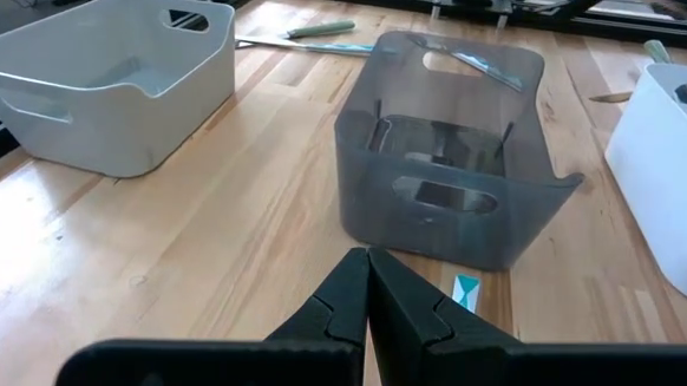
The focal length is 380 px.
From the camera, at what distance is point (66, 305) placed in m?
0.217

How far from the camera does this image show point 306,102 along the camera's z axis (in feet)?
1.331

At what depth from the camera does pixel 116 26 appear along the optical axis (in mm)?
394

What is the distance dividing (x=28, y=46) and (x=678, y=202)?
1.636ft

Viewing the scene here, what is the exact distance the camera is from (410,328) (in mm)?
65

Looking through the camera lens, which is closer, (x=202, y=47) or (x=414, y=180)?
(x=414, y=180)

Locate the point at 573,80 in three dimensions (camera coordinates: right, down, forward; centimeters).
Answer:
(28.6, -14.0, 48.2)

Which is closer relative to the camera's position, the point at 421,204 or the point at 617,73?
the point at 421,204

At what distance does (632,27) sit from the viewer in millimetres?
591

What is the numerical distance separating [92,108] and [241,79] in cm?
20.6

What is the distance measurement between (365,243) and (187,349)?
0.236m

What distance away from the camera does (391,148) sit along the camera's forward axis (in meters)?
0.353

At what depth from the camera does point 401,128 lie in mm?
379

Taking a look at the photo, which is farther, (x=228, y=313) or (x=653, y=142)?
(x=653, y=142)

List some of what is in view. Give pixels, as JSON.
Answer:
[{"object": "dark grey bin", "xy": [439, 161]}]

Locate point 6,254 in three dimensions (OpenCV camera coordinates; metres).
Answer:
(-0.218, 0.040, 0.239)

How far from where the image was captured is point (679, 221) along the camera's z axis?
243mm

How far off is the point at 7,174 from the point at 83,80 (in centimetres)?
12.2
